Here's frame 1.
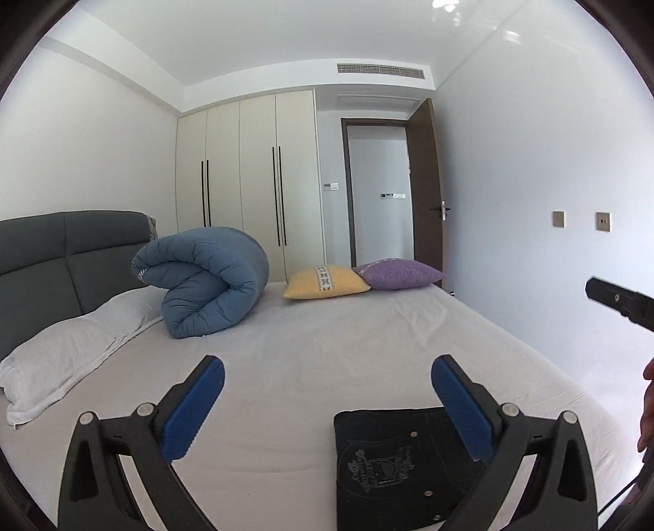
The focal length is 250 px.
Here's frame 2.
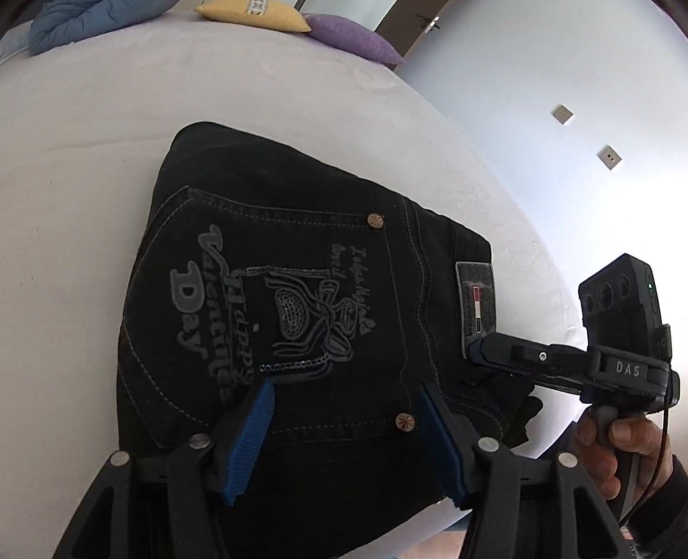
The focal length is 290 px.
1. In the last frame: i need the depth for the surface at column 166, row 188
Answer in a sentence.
The surface at column 166, row 188 lies at roughly 0.13 m from the camera.
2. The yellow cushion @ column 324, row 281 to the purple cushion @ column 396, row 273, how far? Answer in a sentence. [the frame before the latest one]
distance from the yellow cushion @ column 324, row 281 to the purple cushion @ column 396, row 273 is roughly 0.37 m
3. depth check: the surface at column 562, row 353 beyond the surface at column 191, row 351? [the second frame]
Yes.
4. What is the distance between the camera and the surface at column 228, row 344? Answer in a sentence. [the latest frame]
Seen from the camera, the surface at column 228, row 344 lies at a depth of 0.11 m.
